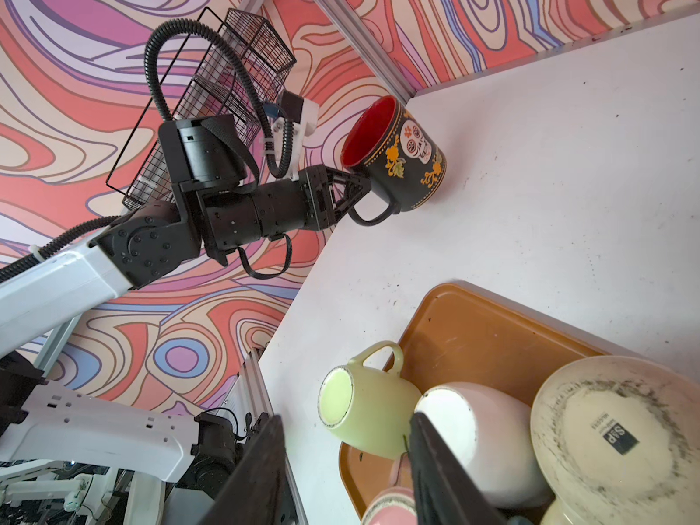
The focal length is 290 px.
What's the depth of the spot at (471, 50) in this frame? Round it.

22 in

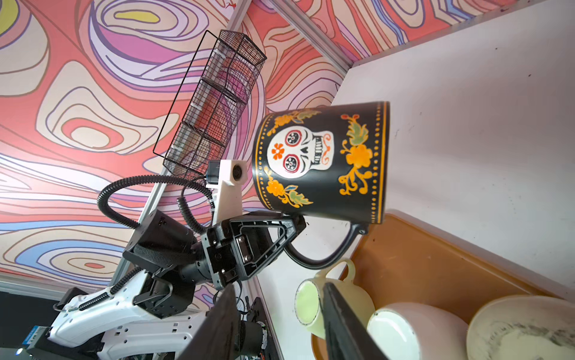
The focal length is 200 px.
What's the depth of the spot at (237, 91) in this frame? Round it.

24 in

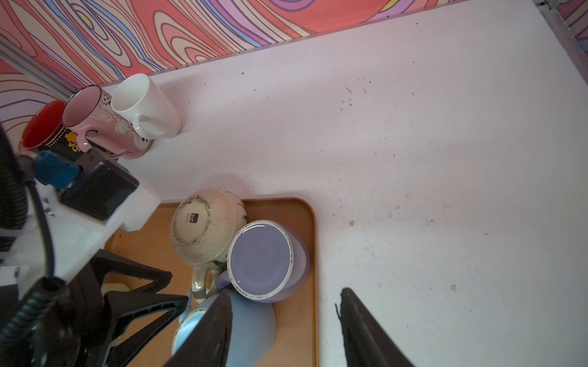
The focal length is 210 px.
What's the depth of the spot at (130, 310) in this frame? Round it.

6 in

